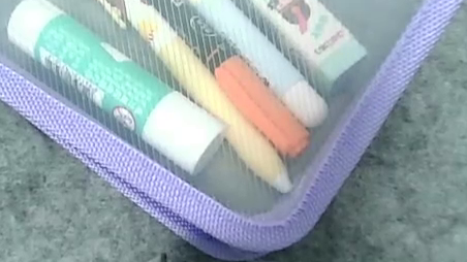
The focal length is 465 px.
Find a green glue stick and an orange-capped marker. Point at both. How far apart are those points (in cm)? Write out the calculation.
Green glue stick: pixel (114, 85), depth ≈ 16.1 cm
Orange-capped marker: pixel (264, 105), depth ≈ 16.8 cm
Difference in the image plane ≈ 5.3 cm
Depth difference = 16.8 - 16.1 = 0.7 cm
Straight-line distance = √(difference in the image plane² + depth difference²) = √(5.3² + 0.7²) = 5.3 cm
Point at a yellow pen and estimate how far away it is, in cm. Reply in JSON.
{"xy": [218, 112], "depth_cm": 16.9}
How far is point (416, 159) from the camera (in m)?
0.165
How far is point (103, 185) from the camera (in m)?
0.164
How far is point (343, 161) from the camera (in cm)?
14.6
